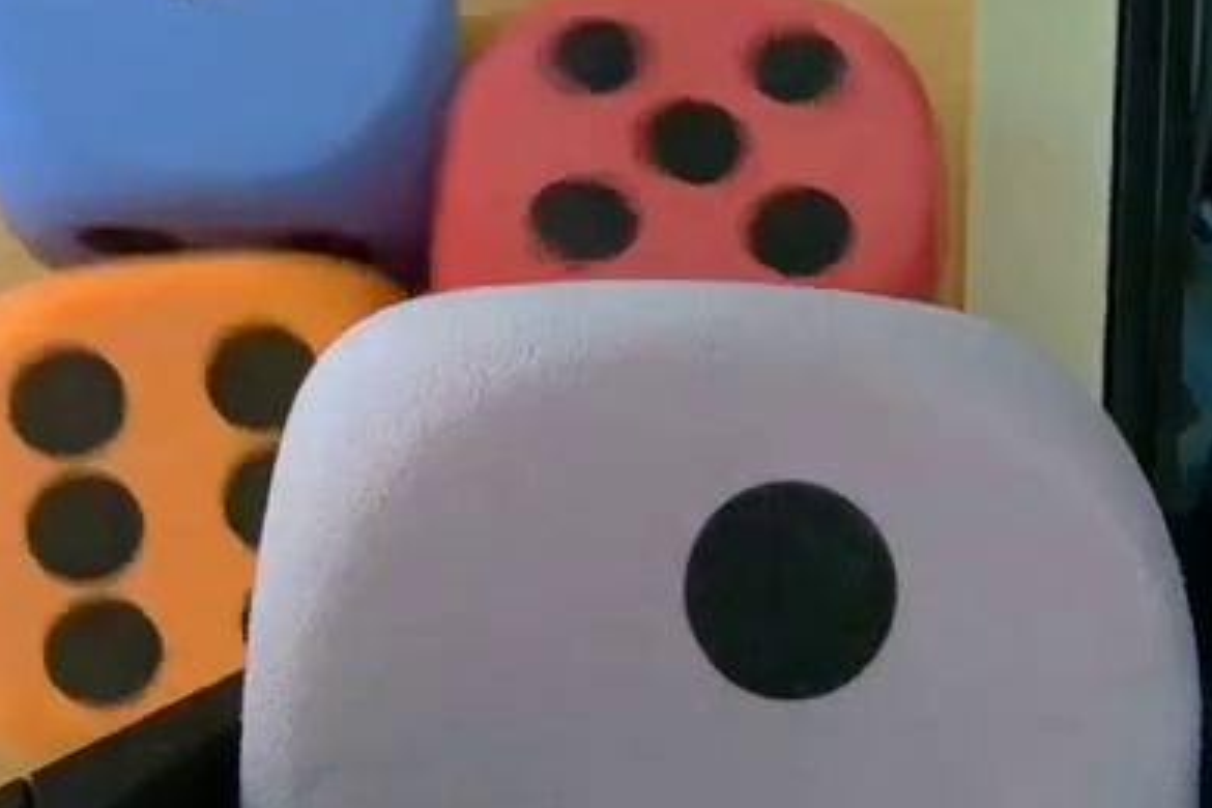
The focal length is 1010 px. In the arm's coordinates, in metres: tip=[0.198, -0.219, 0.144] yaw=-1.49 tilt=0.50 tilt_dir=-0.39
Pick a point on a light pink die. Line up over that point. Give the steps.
Light pink die: pixel (719, 682)
Where the gripper would land: (690, 708)
Gap right in the picture ≈ -0.007 m (measured in the arm's xy plane; from this camera angle, the point appears right of the landing spot)
Gap up in the picture ≈ 0.005 m
Picture right, in the arm's axes = (cos(yaw), sin(yaw)) = (cos(-1.49), sin(-1.49)) = (0.081, -0.997)
Picture up, in the arm's axes = (-sin(yaw), cos(yaw)) = (0.997, 0.081)
Move = gap right × picture right + gap up × picture up = -0.007 × (0.081, -0.997) + 0.005 × (0.997, 0.081) = (0.004, 0.007) m
Goal = tip + move = (0.198, -0.219) + (0.004, 0.007) = (0.202, -0.212) m
Distance to move = √(0.004² + 0.007²) = 0.008 m
Lined up before the move (within 0.02 m)? 0.008 < 0.02, so yes
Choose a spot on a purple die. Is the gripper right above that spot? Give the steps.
Purple die: pixel (188, 91)
Where the gripper would land: (690, 708)
Gap right in the picture ≈ -0.063 m
Gap up in the picture ≈ 0.096 m
Picture right, in the arm's axes = (cos(yaw), sin(yaw)) = (cos(-1.49), sin(-1.49)) = (0.081, -0.997)
Picture up, in the arm's axes = (-sin(yaw), cos(yaw)) = (0.997, 0.081)
Move = gap right × picture right + gap up × picture up = -0.063 × (0.081, -0.997) + 0.096 × (0.997, 0.081) = (0.091, 0.071) m
Goal = tip + move = (0.198, -0.219) + (0.091, 0.071) = (0.289, -0.148) m
Distance to move = √(0.091² + 0.071²) = 0.115 m
Lined up (within 0.02 m)? 0.115 ≥ 0.02, so no
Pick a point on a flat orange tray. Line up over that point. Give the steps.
Flat orange tray: pixel (1023, 153)
Where the gripper would land: (690, 708)
Gap right in the picture ≈ 0.138 m
Gap up in the picture ≈ 0.136 m
Picture right, in the arm's axes = (cos(yaw), sin(yaw)) = (cos(-1.49), sin(-1.49)) = (0.081, -0.997)
Picture up, in the arm's axes = (-sin(yaw), cos(yaw)) = (0.997, 0.081)
Move = gap right × picture right + gap up × picture up = 0.138 × (0.081, -0.997) + 0.136 × (0.997, 0.081) = (0.147, -0.127) m
Goal = tip + move = (0.198, -0.219) + (0.147, -0.127) = (0.345, -0.346) m
Distance to move = √(0.147² + (-0.127)²) = 0.194 m
Lined up before the move (within 0.02 m)? 0.194 ≥ 0.02, so no
